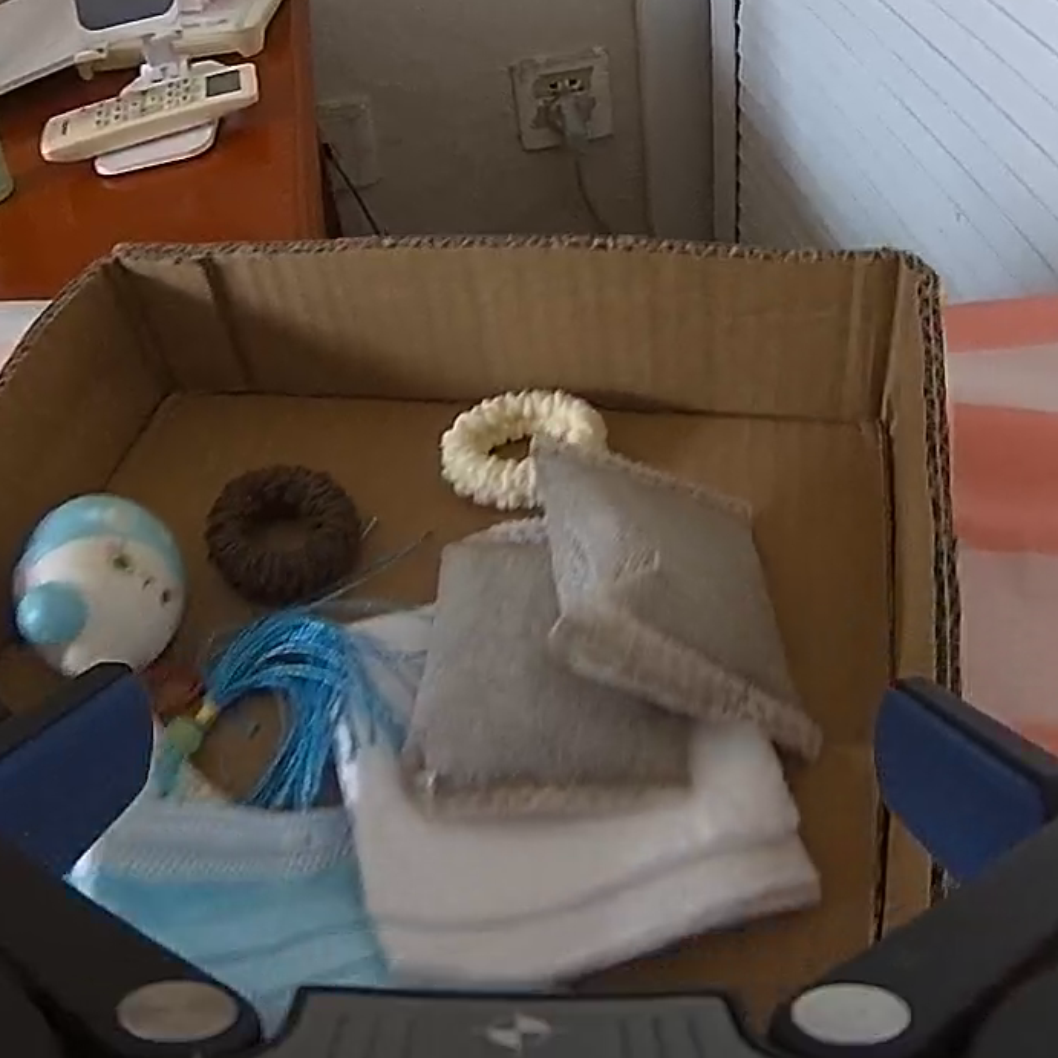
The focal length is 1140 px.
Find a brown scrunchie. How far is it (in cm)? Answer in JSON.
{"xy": [282, 533], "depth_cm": 32.9}
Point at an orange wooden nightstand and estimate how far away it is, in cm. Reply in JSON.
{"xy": [236, 166], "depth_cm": 63.5}
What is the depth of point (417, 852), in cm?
23.4
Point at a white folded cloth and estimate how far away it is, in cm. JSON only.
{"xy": [604, 855], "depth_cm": 23.0}
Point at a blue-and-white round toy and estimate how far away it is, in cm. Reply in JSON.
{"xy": [98, 571], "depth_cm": 27.4}
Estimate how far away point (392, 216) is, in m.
1.045
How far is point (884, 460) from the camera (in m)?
0.327
